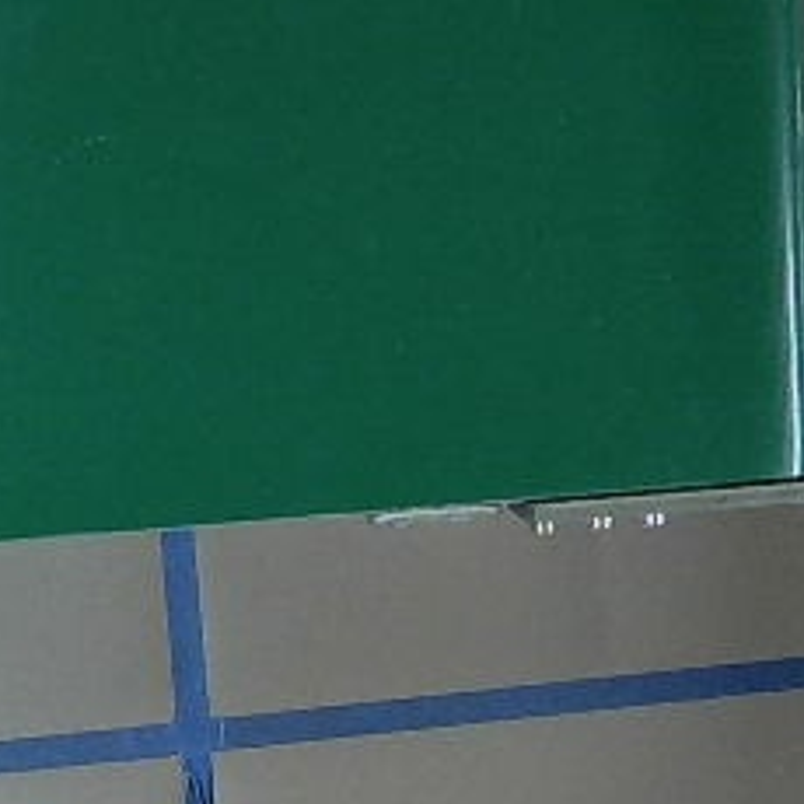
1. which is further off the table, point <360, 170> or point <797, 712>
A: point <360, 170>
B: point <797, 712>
A
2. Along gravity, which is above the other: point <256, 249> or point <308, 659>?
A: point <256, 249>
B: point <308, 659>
A
